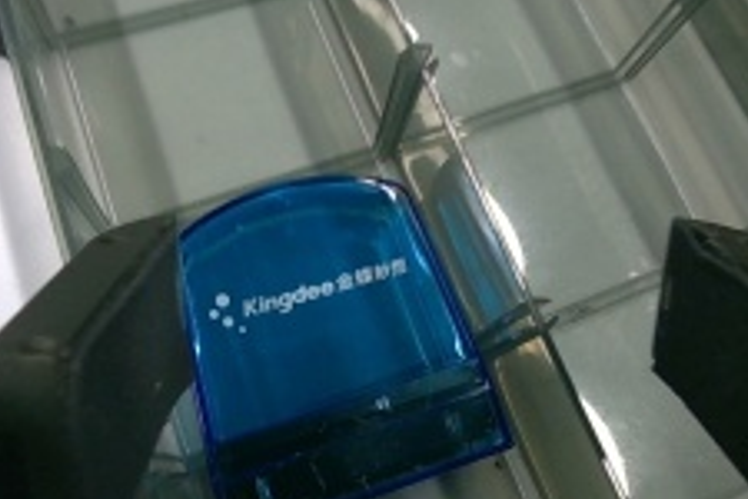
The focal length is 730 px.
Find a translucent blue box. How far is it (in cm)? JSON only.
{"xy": [344, 394], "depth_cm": 12.3}
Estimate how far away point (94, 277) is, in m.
0.077
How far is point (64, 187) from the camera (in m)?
0.099
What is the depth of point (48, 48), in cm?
15.8
